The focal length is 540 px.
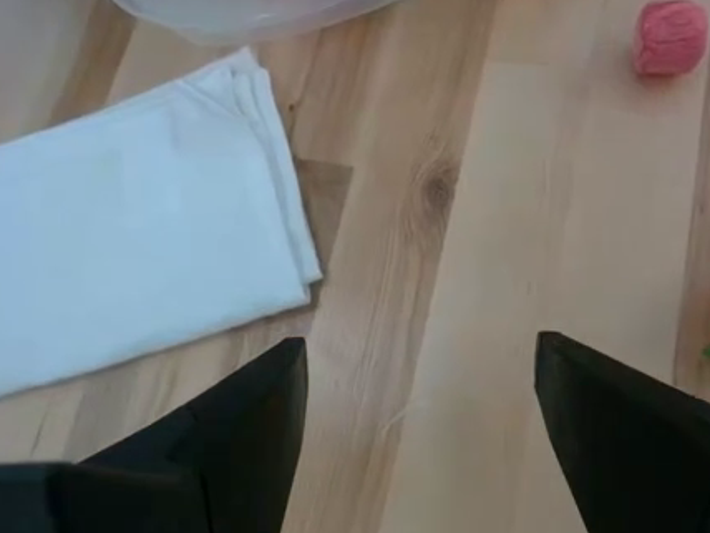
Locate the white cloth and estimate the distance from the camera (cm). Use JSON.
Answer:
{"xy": [50, 294], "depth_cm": 24.1}

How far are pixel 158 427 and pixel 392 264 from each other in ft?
0.521

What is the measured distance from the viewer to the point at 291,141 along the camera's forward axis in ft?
0.800

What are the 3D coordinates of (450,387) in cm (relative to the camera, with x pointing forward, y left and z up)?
(20.5, -3.7, -4.6)

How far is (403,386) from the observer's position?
8.20 inches

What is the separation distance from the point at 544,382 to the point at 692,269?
0.134 meters

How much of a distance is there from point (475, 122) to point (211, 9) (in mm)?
120

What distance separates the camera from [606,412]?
7.8cm

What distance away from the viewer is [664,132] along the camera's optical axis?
212 mm

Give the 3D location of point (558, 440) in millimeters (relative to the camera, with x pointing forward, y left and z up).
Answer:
(95, -36, -31)

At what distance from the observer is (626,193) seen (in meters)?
0.209

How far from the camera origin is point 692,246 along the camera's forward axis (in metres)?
0.199

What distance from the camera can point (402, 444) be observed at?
0.667 ft

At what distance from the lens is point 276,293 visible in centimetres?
21.6

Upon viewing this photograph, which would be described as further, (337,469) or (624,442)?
(337,469)

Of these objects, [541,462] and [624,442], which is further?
[541,462]

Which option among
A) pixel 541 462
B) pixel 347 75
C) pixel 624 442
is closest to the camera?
pixel 624 442

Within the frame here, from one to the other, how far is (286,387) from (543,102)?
187 mm
